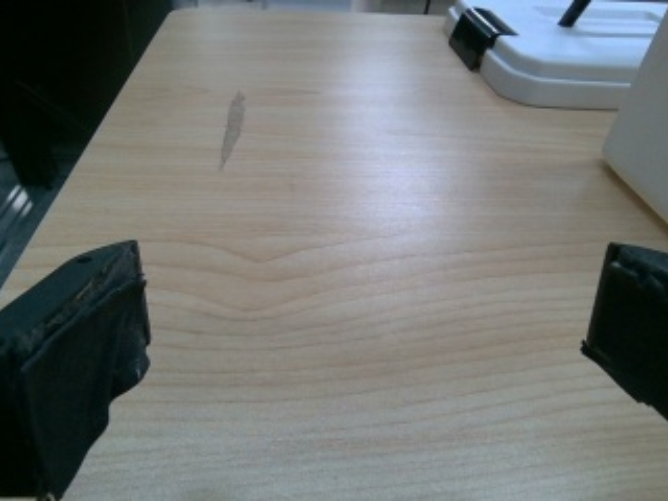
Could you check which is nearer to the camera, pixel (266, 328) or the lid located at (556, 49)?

pixel (266, 328)

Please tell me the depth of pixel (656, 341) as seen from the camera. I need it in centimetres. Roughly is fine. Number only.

7

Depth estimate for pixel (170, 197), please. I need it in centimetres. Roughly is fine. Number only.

20

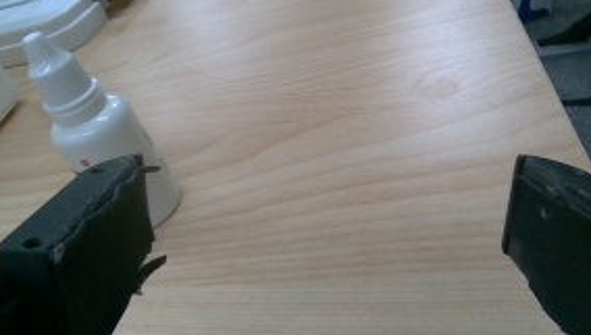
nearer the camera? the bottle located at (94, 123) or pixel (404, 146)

bottle located at (94, 123)

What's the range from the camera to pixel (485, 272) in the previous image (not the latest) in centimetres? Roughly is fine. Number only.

18

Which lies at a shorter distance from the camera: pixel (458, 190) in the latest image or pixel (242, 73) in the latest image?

pixel (458, 190) in the latest image

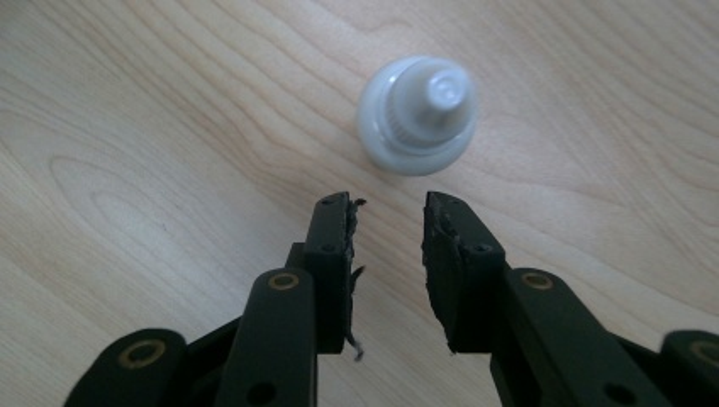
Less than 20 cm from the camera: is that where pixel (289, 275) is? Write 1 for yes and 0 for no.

1

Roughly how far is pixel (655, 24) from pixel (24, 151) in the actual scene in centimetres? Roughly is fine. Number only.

25

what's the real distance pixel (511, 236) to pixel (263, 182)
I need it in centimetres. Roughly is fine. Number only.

10

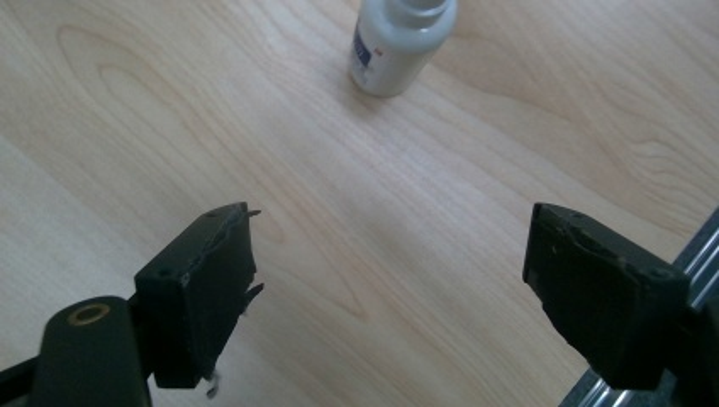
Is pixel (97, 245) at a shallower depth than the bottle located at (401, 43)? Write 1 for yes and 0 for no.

0

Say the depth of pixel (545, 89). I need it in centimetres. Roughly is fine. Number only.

17

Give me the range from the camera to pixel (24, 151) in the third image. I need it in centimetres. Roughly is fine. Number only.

15

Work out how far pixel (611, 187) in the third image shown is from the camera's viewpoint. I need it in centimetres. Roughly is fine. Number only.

14

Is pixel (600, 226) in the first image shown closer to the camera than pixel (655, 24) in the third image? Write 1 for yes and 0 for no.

0

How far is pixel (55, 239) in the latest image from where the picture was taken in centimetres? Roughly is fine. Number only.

15

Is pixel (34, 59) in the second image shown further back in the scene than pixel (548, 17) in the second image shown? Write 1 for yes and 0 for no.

0

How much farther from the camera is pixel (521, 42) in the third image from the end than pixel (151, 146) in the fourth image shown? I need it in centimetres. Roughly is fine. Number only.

6

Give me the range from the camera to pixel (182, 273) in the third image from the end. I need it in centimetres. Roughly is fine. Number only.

16

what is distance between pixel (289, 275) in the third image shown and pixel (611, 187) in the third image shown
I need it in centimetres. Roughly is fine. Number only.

13

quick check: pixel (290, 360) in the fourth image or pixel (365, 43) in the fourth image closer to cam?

pixel (365, 43) in the fourth image

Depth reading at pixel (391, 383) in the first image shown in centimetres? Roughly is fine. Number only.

14

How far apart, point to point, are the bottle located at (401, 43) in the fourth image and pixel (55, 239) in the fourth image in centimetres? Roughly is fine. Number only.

15

